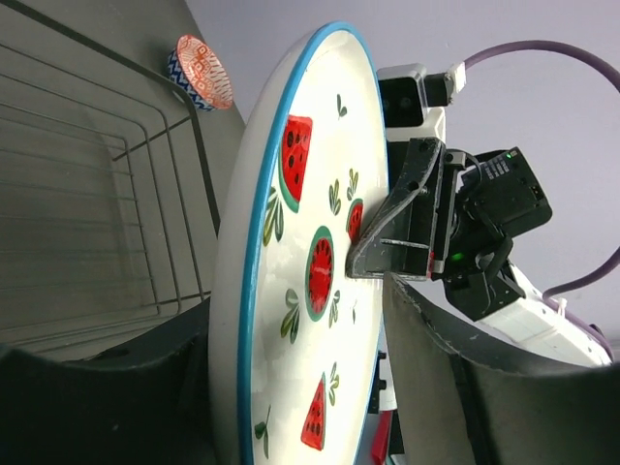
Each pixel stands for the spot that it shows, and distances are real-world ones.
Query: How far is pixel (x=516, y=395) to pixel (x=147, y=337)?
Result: roughly 0.074 m
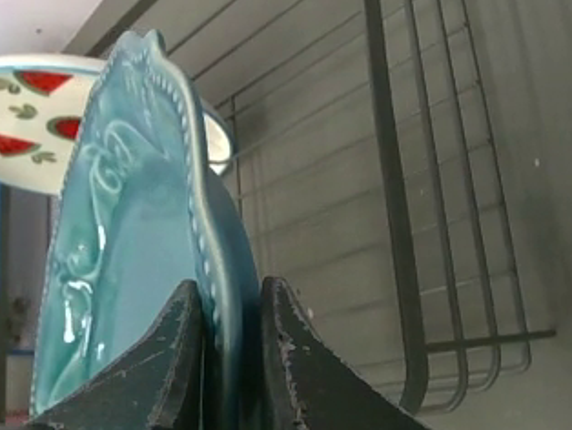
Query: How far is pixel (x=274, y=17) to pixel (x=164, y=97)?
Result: roughly 0.345 m
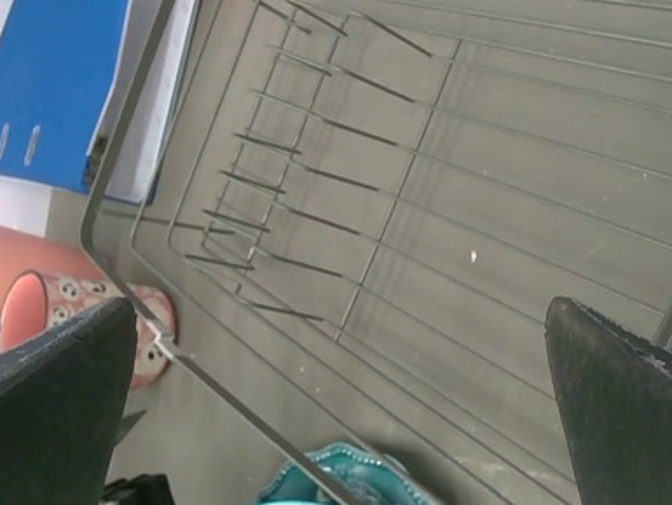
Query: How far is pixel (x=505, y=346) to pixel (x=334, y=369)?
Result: roughly 0.131 m
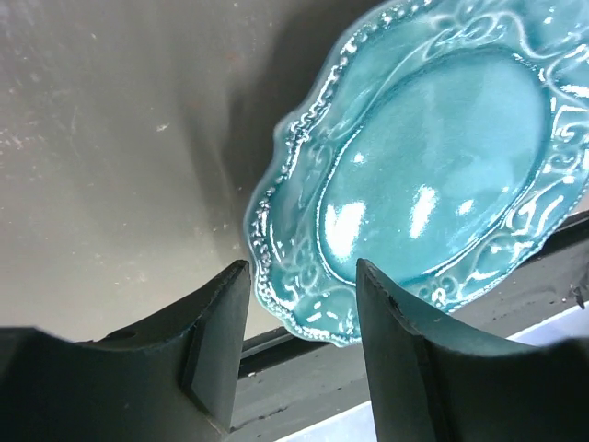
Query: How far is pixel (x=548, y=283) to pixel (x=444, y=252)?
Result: roughly 0.178 m
